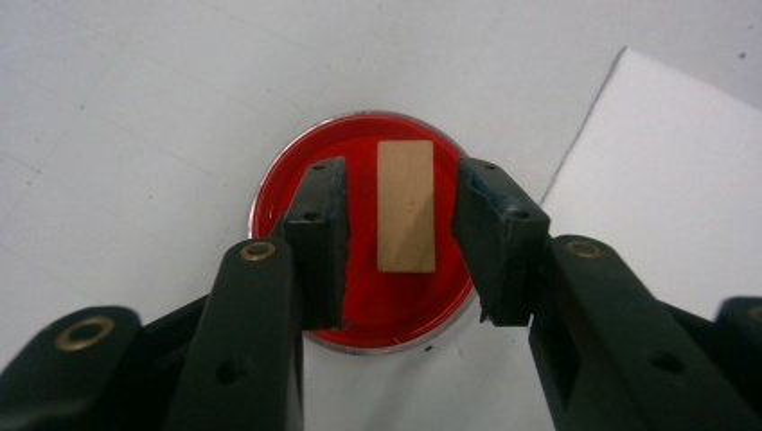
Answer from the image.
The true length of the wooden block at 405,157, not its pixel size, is 3 cm.
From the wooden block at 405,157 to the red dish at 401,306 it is 5 cm.
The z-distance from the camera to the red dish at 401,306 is 12 cm.
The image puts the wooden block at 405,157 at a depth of 10 cm.
